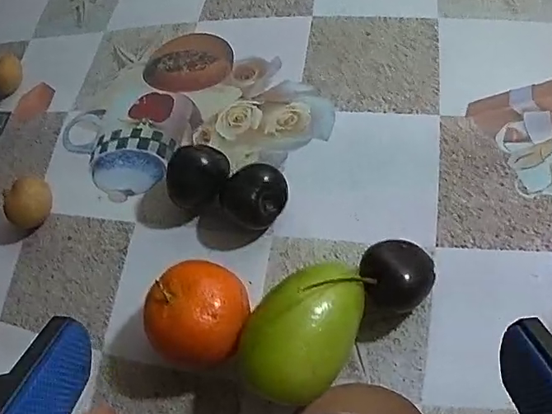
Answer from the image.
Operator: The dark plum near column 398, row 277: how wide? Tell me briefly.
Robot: It's about 2.6 cm across.
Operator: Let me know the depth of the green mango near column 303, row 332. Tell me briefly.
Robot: Depth: 15.6 cm.
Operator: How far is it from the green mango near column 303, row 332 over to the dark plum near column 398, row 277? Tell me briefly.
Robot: 3.9 cm or so.
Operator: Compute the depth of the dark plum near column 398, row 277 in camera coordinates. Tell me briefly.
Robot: Estimated at 17.1 cm.
